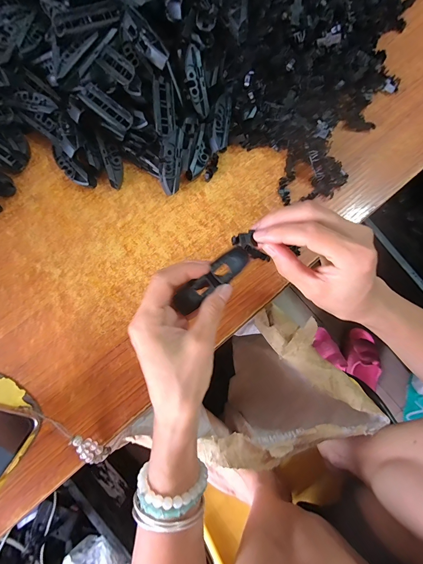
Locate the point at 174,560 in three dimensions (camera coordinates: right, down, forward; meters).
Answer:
(-0.029, 0.217, 0.228)

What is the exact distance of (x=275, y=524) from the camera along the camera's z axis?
0.273 meters

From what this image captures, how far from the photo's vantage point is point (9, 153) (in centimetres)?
35.0

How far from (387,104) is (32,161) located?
458 millimetres

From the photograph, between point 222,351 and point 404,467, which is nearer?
point 404,467

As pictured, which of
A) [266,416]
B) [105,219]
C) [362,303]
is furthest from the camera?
[266,416]

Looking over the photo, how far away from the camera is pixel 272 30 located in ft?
1.062

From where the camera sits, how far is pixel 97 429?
0.976ft

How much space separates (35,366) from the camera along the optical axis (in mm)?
309

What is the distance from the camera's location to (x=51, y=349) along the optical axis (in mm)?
312

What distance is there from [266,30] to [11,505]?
0.556m

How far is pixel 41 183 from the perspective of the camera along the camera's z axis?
357 mm

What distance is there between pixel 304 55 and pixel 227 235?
236 mm

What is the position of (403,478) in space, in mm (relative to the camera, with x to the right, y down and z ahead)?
(156, 159, 237)

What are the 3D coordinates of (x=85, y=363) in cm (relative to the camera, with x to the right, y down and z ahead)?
(-13.4, 8.6, 31.0)

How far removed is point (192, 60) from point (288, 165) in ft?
0.523

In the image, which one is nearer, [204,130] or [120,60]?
[120,60]

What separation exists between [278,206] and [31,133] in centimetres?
32.0

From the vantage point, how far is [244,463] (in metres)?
0.317

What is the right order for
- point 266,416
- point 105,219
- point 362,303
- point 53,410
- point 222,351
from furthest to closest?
1. point 222,351
2. point 266,416
3. point 105,219
4. point 53,410
5. point 362,303

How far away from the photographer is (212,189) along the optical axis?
1.168 ft

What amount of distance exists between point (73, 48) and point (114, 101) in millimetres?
76
